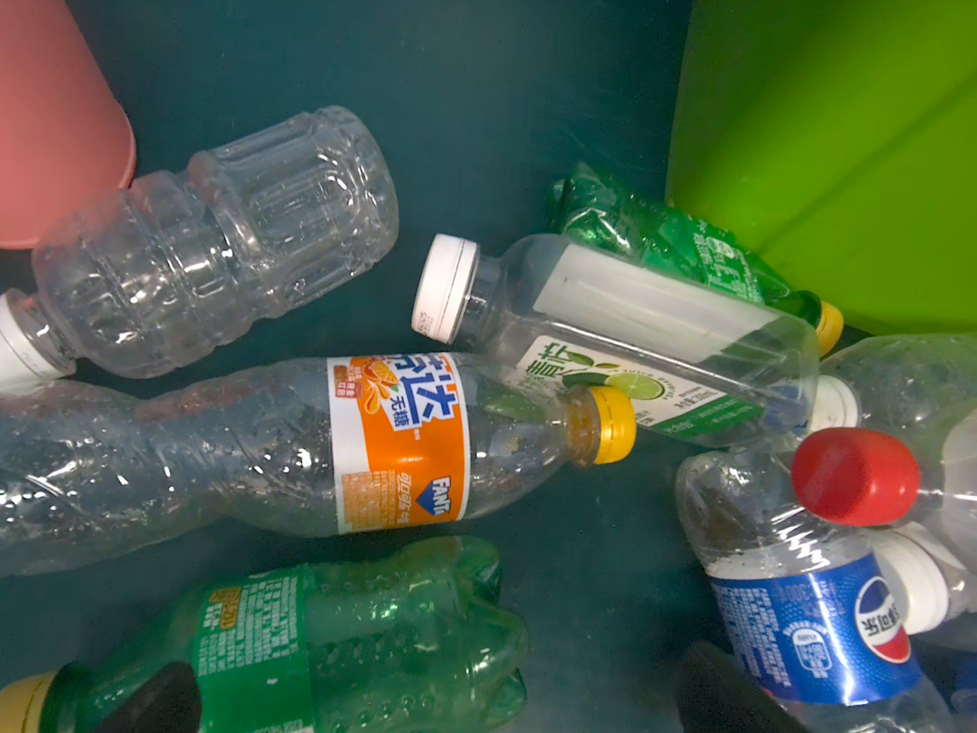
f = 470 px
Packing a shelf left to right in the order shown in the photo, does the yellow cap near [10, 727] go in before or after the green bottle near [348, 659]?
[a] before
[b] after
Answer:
[a]
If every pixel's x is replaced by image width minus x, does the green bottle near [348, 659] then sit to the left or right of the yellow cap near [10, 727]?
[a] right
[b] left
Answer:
[b]
